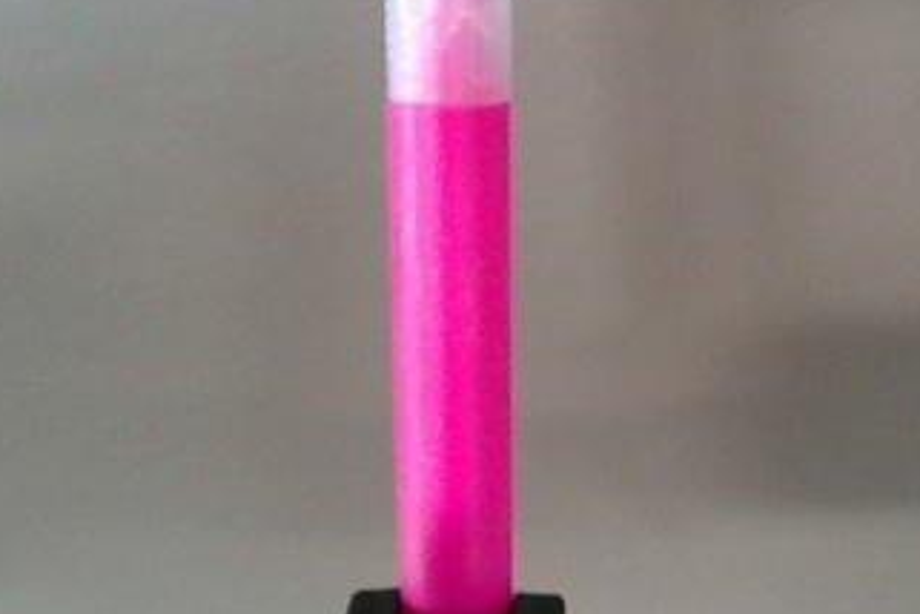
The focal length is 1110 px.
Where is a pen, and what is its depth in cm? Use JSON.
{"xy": [448, 400], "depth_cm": 13.9}
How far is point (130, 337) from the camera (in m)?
0.24
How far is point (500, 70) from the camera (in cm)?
13.6
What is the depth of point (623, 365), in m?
0.21
